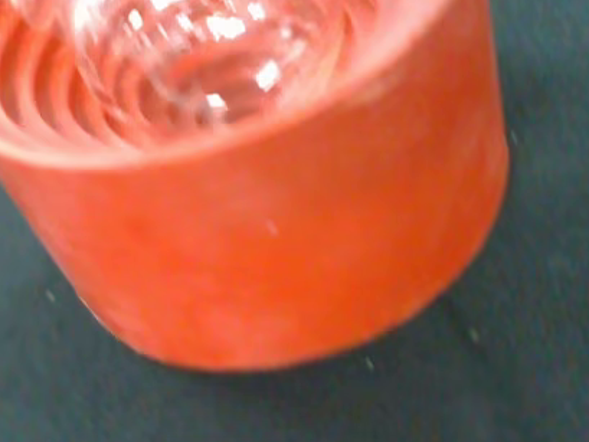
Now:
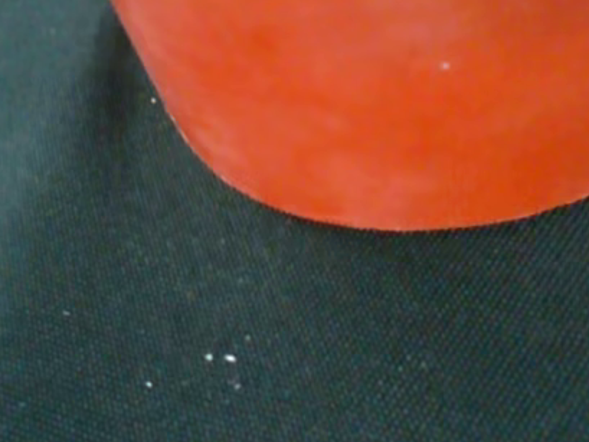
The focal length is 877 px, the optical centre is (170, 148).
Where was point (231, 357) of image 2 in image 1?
out of view
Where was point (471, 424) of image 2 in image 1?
out of view
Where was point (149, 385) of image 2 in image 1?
out of view
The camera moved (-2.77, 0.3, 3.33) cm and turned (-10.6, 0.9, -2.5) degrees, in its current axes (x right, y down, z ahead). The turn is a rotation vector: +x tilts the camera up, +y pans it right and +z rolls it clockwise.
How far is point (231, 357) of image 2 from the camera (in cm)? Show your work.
Match in image 1: out of view, so can't triangulate
Estimated depth: about 11.8 cm
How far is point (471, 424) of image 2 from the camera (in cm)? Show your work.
Match in image 1: out of view, so can't triangulate
Estimated depth: about 10.4 cm
